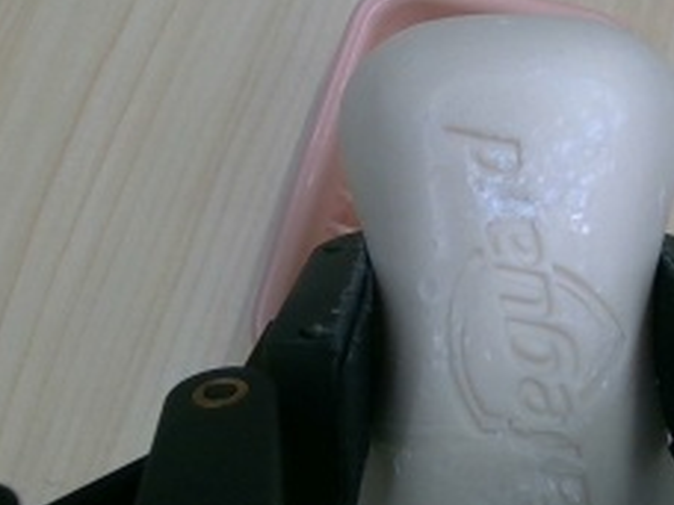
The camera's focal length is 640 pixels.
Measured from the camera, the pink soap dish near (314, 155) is 18 cm away.
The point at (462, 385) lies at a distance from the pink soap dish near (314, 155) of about 12 cm.
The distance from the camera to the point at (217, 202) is 22 cm.
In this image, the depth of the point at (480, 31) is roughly 8 cm.
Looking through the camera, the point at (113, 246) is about 22 cm away.
